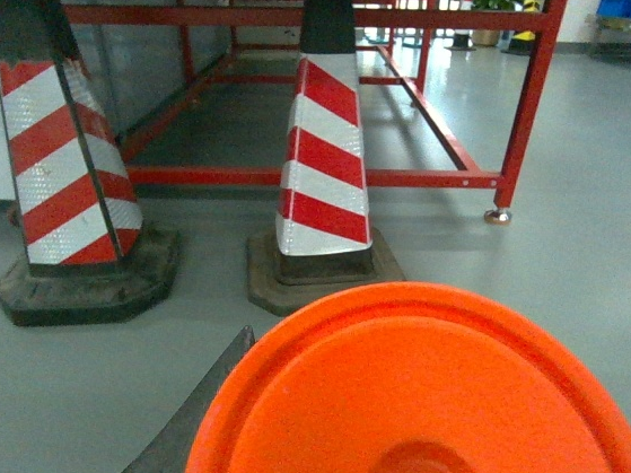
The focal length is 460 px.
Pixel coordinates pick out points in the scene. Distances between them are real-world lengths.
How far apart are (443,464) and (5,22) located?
3.176 ft

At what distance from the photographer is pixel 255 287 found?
101.6cm

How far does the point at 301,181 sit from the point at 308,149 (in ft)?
0.217

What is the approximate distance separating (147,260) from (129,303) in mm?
132

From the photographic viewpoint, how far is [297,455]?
0.080 meters

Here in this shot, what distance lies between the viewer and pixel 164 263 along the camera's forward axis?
1.042 metres

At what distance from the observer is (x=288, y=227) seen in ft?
3.213

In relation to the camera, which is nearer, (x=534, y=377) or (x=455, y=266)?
(x=534, y=377)

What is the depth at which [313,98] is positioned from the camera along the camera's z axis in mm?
876

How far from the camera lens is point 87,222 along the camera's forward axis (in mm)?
918

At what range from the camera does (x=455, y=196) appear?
1504 mm

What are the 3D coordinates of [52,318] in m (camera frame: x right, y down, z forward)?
(-0.535, 0.168, 0.922)

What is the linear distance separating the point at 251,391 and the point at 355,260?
0.944 meters

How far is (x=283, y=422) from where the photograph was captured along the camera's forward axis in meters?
0.081

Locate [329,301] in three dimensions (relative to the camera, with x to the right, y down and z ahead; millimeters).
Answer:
(2, 11, 78)

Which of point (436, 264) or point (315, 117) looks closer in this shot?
point (315, 117)

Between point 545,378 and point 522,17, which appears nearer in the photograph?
point 545,378
